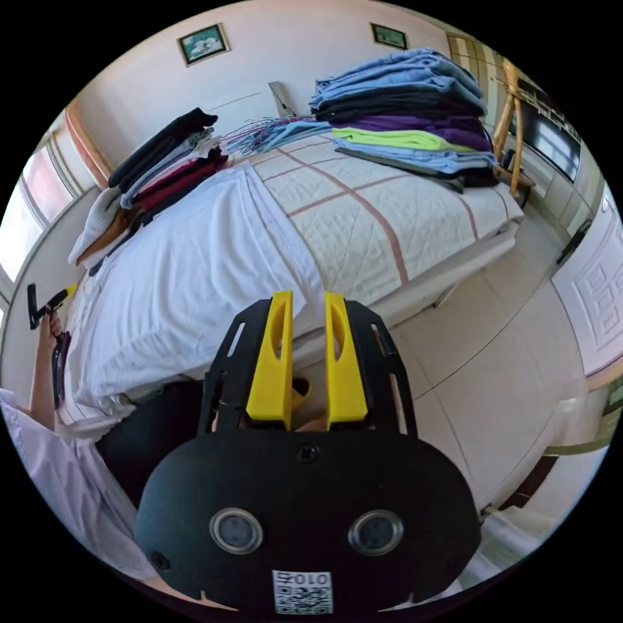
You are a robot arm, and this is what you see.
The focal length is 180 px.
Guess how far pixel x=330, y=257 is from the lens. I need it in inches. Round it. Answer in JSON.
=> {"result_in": 8}
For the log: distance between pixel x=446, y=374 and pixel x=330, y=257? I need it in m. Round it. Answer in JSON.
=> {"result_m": 0.71}
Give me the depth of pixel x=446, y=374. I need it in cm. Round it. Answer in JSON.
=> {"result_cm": 59}
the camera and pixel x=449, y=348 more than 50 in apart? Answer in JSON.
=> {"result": false}
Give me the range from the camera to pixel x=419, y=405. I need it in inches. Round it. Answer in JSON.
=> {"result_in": 22}
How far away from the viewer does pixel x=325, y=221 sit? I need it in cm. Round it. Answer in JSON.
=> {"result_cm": 22}
